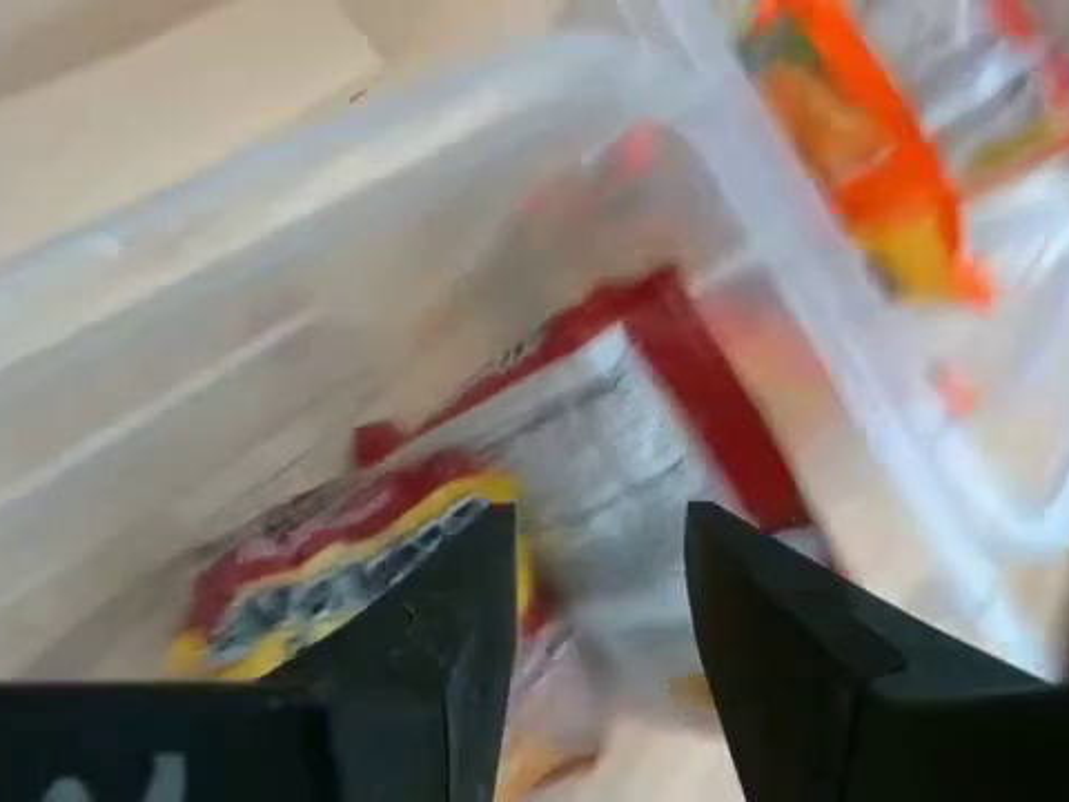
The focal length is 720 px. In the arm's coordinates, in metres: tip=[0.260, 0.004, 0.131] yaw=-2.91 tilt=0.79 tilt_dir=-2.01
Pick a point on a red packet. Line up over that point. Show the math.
Red packet: pixel (569, 446)
Where the gripper would land: (326, 549)
Offset right in the image ~ 0.015 m
Offset up in the image ~ 0.018 m
Image right, in the arm's axes = (cos(yaw), sin(yaw)) = (cos(-2.91), sin(-2.91)) = (-0.973, -0.230)
Image up, in the arm's axes = (-sin(yaw), cos(yaw)) = (0.230, -0.973)
Move = offset right * image right + offset up * image up = 0.015 * (-0.973, -0.230) + 0.018 * (0.230, -0.973) = (-0.010, -0.021) m
Goal = tip + move = (0.260, 0.004) + (-0.010, -0.021) = (0.250, -0.017) m
Length of the move = sqrt((-0.010)**2 + (-0.021)**2) = 0.023 m
Lined up to begin with (within 0.02 m)? 0.023 >= 0.02, so no
